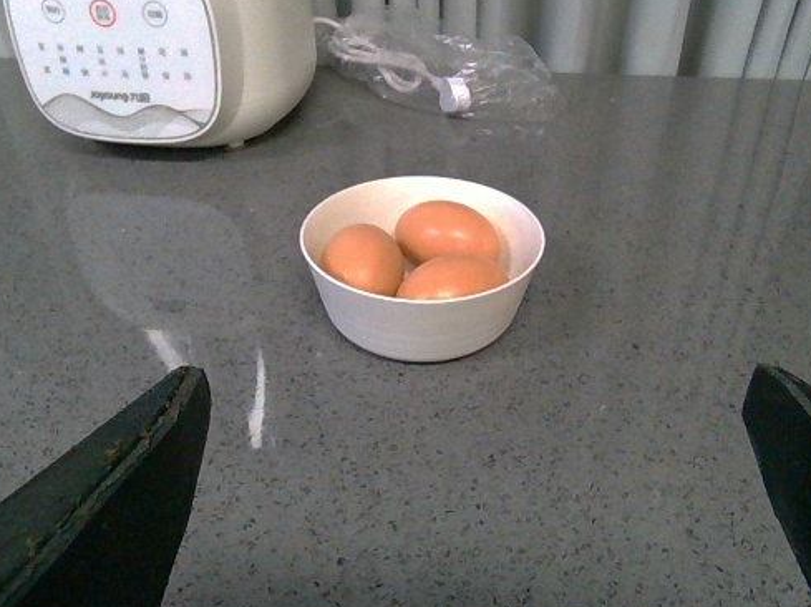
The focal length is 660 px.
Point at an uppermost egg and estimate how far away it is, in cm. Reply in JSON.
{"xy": [433, 229], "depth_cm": 34.8}
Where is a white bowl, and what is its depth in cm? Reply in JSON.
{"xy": [400, 329], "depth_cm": 29.1}
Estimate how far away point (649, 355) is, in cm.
32.0
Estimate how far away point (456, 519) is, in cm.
24.1
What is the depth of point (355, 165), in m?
0.508
